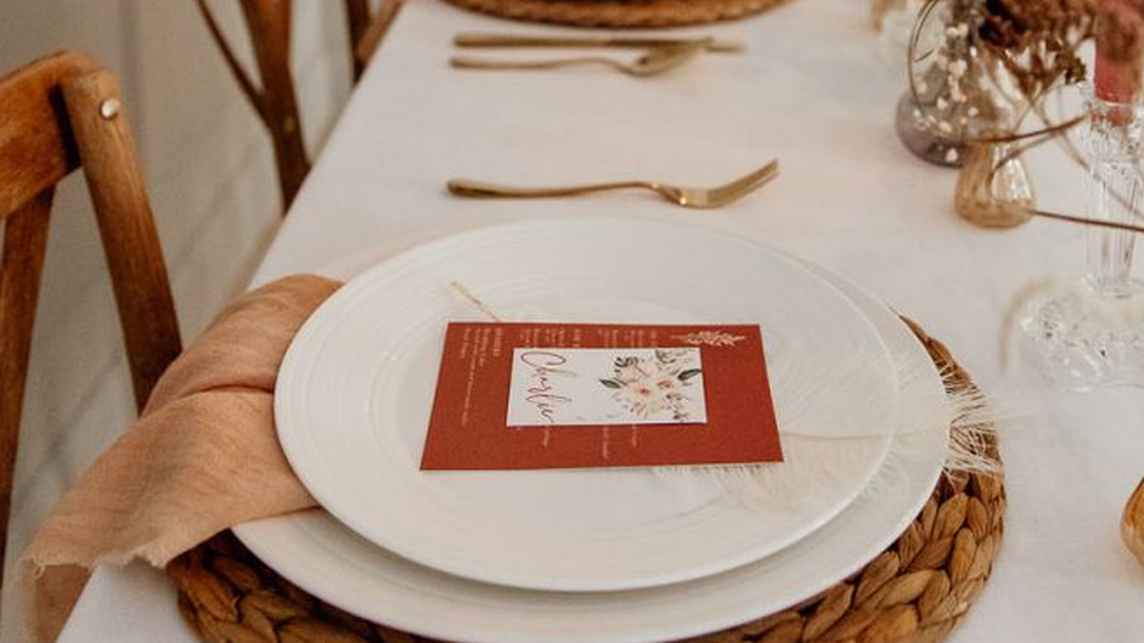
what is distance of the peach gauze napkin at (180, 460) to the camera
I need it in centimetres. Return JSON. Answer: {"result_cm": 101.8}
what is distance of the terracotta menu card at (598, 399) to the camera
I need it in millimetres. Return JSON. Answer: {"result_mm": 1092}
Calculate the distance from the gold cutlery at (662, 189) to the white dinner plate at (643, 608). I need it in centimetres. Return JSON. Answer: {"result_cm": 46.4}
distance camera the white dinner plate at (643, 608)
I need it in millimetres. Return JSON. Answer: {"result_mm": 951}
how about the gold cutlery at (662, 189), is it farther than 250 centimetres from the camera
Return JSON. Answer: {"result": false}
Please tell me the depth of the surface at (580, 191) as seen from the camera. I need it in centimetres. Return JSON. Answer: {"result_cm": 139.0}
